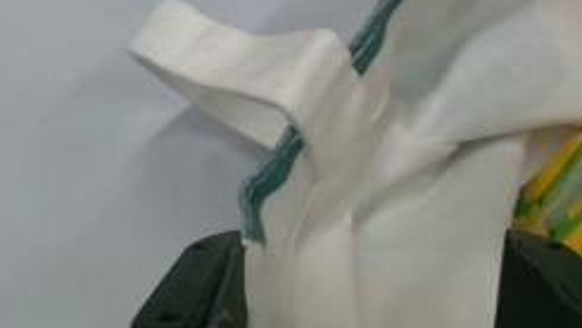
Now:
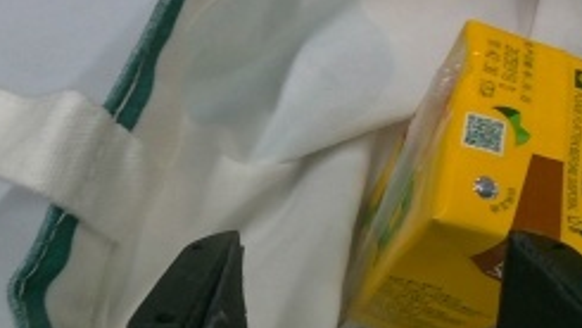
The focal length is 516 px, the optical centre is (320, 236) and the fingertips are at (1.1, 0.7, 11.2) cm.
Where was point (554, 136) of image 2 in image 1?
out of view
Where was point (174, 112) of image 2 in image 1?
[387, 71]
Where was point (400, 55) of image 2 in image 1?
[570, 61]
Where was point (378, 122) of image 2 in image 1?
[546, 121]
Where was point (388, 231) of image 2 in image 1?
[568, 219]
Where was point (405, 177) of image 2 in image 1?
out of view
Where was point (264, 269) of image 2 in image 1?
[423, 236]
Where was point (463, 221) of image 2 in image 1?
out of view
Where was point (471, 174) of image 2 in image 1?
out of view
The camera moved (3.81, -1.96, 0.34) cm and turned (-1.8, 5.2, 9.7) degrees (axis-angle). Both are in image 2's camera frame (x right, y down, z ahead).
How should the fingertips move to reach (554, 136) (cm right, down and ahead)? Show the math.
Match in image 1: out of view, so can't triangulate
Depth by eye ≈ 12.7 cm
Right of the camera = (x − centre x) × depth / focal length = (554 − 320) × 12.7 / 516 = 5.8 cm
Down from the camera = (y − centre y) × depth / focal length = (136 − 236) × 12.7 / 516 = -2.5 cm
From the fingertips = (right, down, depth) − fingertips = (5.8, -2.5, 12.7) − (1.1, 0.7, 11.2) = (4.7, -3.2, 1.5) cm
Would the fingertips close on that exact spot? no
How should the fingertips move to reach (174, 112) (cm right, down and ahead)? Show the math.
Match in image 1: (387, 71)
Lens distortion: small
Without the rotation = (387, 71) rotated by (1.8, -5.2, -9.7) degrees = (310, 49)
Parallax in x = 310 − 174 = 136 px
Pixels from centre = 310 − 320 = -10 px
Depth = (focal length × move right − pixels from centre × move ahead) / parallax = (516 × 3.81 − (-10) × 0.34) / 136 = (1965.96 − (-3.4)) / 136 = 1969.36 / 136 = 14.5 cm
Right of the camera = (x − centre x) × depth / focal length = (174 − 320) × 14.5 / 516 = -4.1 cm
Down from the camera = (y − centre y) × depth / focal length = (112 − 236) × 14.5 / 516 = -3.5 cm
From the fingertips = (right, down, depth) − fingertips = (-4.1, -3.5, 14.5) − (1.1, 0.7, 11.2) = (-5.2, -4.2, 3.3) cm
Would the fingertips close on that exact spot? no
